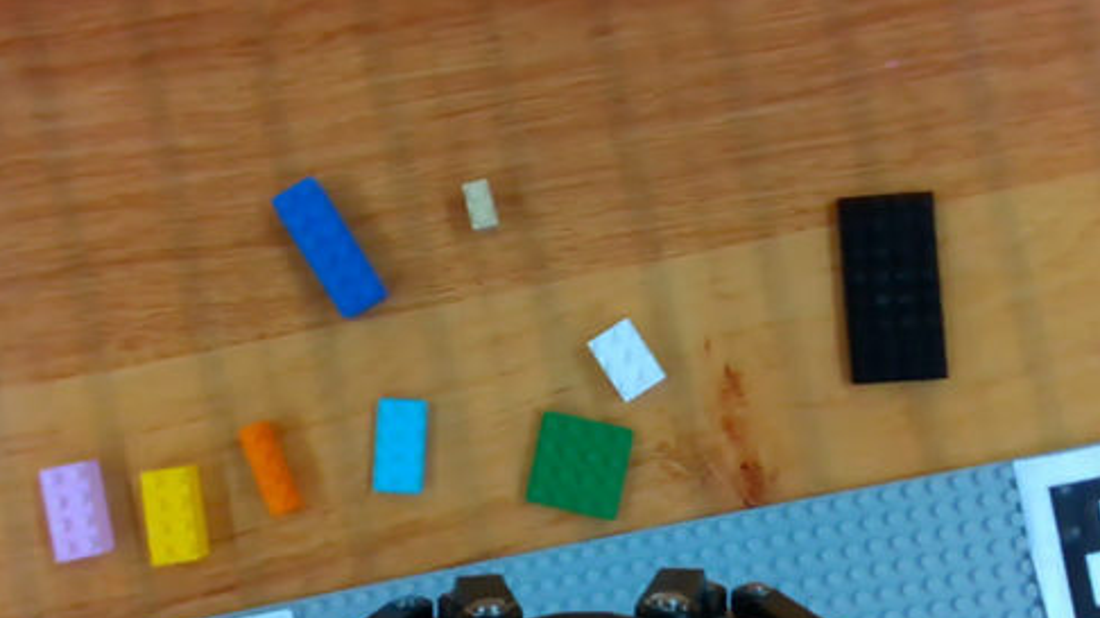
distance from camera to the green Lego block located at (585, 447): 34.5 centimeters
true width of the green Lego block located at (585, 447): 3.1 centimeters
